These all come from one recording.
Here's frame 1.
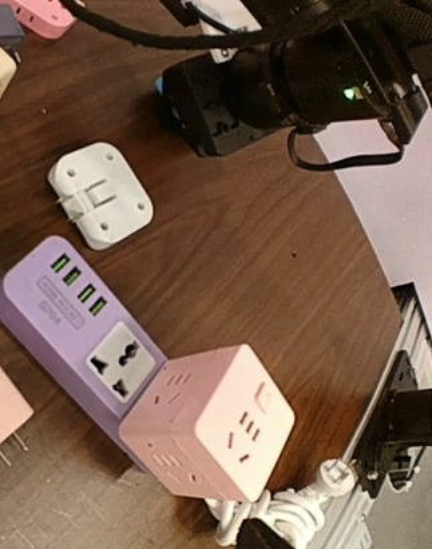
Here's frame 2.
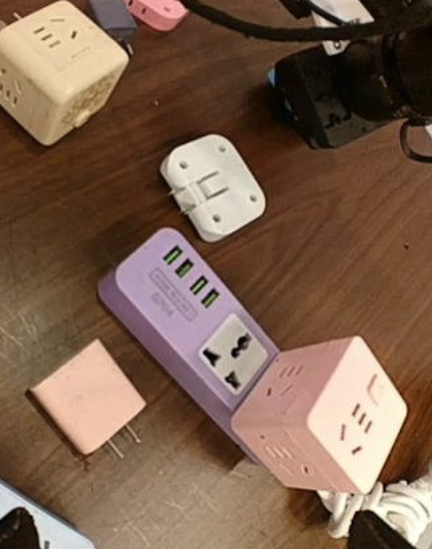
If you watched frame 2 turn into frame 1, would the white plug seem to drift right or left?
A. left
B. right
A.

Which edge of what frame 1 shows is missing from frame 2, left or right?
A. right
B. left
A.

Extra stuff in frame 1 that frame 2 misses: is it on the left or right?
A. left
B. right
B.

